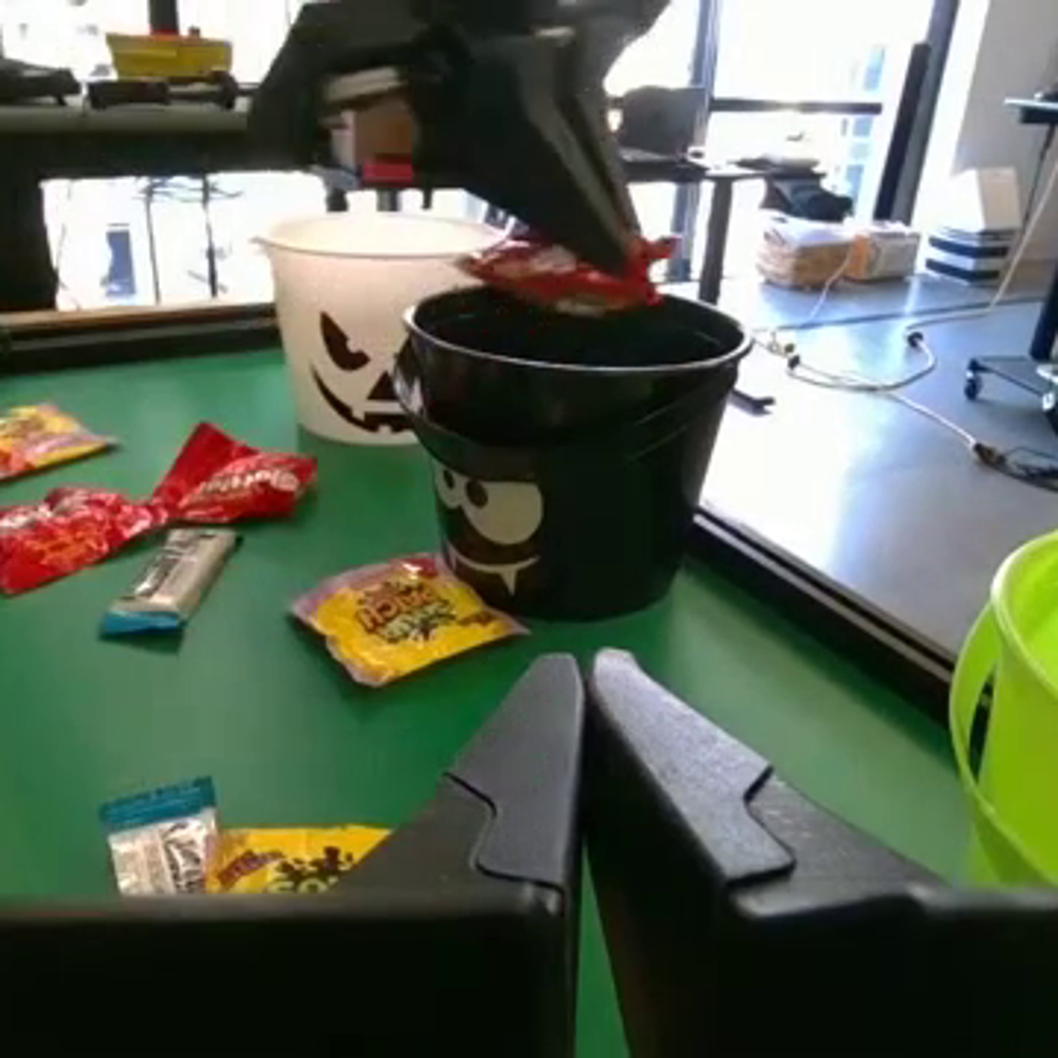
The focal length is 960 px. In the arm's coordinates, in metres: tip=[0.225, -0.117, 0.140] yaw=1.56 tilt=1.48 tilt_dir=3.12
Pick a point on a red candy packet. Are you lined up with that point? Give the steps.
Red candy packet: at (556, 271)
Spot straight below the gripper: below the image
Gap right in the image ≈ 0.010 m
Gap up in the image ≈ 0.262 m
Image right, in the arm's axes = (cos(yaw), sin(yaw)) = (cos(1.56), sin(1.56)) = (0.011, 1.000)
Image up, in the arm's axes = (-sin(yaw), cos(yaw)) = (-1.000, 0.011)
Move = gap right · image right + gap up · image up = 0.010 · (0.011, 1.000) + 0.262 · (-1.000, 0.011) = (-0.262, 0.013) m
New position = tip + move = (0.225, -0.117) + (-0.262, 0.013) = (-0.037, -0.104) m
Length of the move = √((-0.262)² + 0.013²) = 0.262 m
Lined up (within 0.02 m)? 0.262 ≥ 0.02, so no
